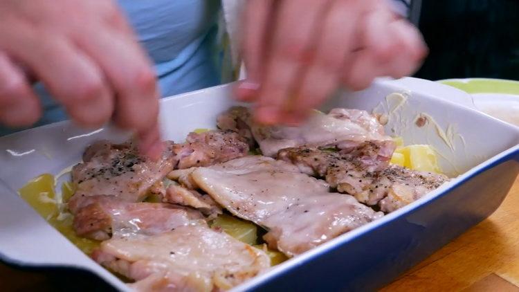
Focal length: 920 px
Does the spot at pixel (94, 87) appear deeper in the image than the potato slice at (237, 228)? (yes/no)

No.

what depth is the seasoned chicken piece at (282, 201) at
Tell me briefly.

61.2 cm.

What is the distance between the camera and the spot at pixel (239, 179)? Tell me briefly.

Approximately 63.1 cm.

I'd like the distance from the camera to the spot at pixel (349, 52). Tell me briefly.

About 55.8 cm from the camera.

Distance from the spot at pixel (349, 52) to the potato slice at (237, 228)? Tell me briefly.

It comes to 14.0 cm.

